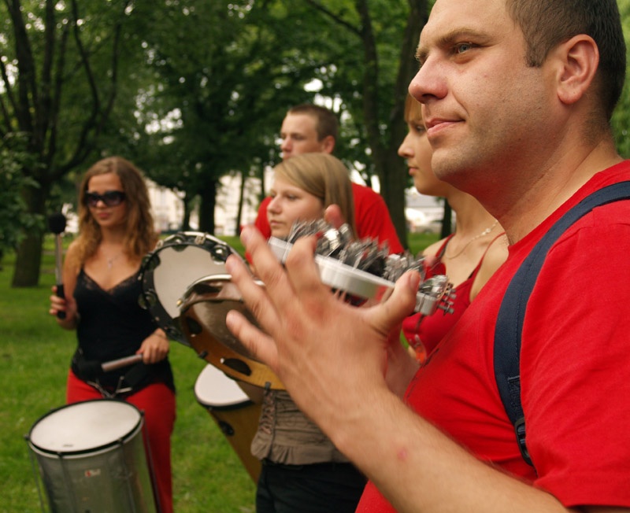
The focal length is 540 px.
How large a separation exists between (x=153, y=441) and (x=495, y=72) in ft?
10.5

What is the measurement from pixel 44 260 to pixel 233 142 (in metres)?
10.2

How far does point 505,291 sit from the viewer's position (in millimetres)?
1026

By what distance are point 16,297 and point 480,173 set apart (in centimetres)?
1475

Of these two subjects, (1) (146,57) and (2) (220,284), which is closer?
(2) (220,284)

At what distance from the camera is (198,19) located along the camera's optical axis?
49.3 feet

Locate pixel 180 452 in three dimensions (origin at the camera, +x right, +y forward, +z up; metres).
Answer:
(-1.31, 5.27, -1.91)

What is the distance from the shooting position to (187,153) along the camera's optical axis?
20609 mm

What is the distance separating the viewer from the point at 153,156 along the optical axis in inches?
850

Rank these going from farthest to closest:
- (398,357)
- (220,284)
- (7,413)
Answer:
(7,413), (220,284), (398,357)

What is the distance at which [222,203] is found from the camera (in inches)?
1796

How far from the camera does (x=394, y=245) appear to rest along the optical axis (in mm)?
3512

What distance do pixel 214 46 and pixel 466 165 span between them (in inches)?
707

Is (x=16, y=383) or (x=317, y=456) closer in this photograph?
(x=317, y=456)

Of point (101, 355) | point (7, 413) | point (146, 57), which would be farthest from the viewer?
point (146, 57)

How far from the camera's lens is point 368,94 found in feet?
42.0

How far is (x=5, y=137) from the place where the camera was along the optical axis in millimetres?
10438

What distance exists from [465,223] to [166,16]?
1394 centimetres

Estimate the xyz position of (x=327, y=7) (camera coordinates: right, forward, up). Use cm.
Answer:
(45, 1873, 866)

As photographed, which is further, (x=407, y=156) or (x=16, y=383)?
(x=16, y=383)

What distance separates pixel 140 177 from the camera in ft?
14.2

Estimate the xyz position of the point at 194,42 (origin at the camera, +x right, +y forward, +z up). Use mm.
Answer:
(-3510, 15648, 6230)

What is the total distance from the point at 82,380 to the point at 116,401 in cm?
60
